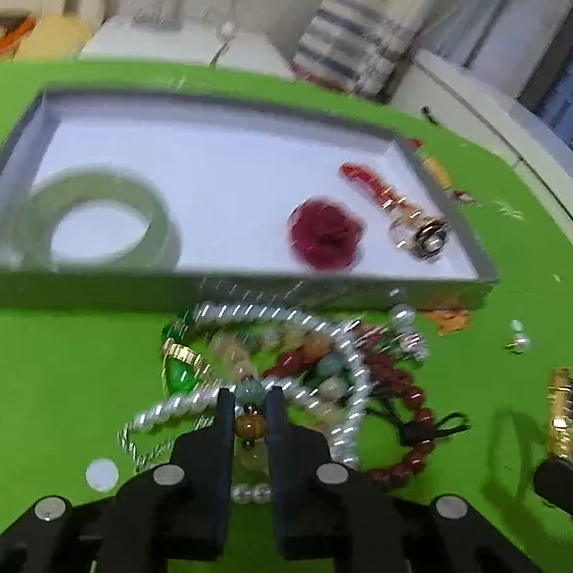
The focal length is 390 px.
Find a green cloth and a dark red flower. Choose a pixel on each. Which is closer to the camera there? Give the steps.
Green cloth: at (27, 396), depth ≈ 13.2 cm
Dark red flower: at (327, 234), depth ≈ 20.1 cm
Compare the depths: 13.2 < 20.1
Answer: green cloth
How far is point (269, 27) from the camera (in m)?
1.026
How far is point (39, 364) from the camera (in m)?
0.141
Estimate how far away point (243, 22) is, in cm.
100.4
